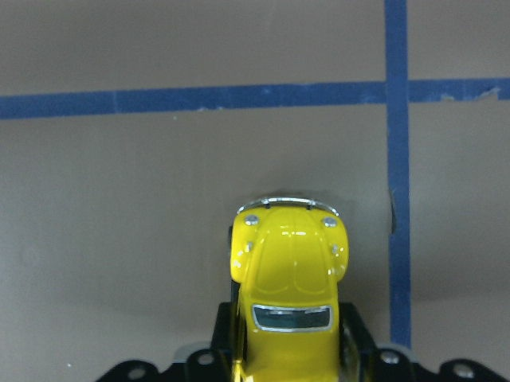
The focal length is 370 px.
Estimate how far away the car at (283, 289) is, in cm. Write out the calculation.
True size ≈ 3.5 cm
Endpoints: (238, 289), (337, 289)
Size in pixels = 337 - 238 = 99 px
Distance from the camera = focal length · true size / size in pixels = 370 · 3.5 / 99 = 13.1 cm
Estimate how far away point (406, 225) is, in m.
0.168
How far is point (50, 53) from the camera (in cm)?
15.3
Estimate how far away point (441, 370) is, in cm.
10.4
